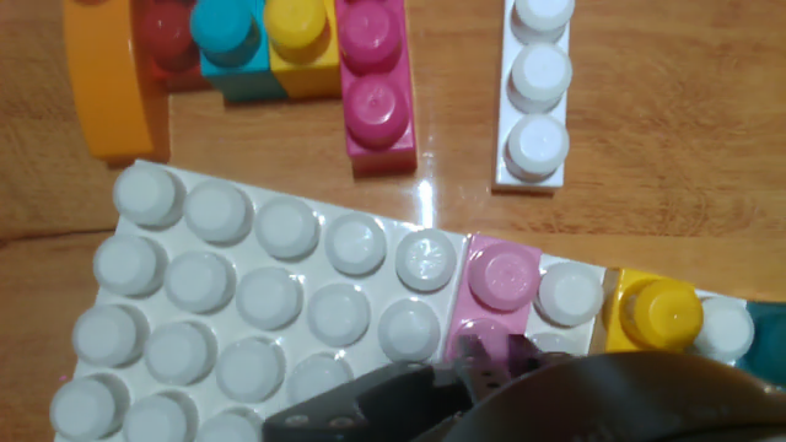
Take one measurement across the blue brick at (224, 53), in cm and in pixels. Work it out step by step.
Physical span ≈ 2.9 cm
Endpoints: (202, 59), (266, 43)
Span in pixels = sqrt((266 - 202)^2 + (59 - 43)^2) = 66 px
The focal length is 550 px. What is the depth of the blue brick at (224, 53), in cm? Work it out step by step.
Depth = focal length * physical span / span in pixels = 550 * 2.9 / 66 = 24.2 cm
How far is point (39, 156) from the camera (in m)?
0.284
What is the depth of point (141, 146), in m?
0.265
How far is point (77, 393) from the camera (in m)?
0.233
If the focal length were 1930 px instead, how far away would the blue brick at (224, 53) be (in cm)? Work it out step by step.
Depth = focal length * physical span / span in pixels = 1930 * 2.9 / 66 = 84.8 cm
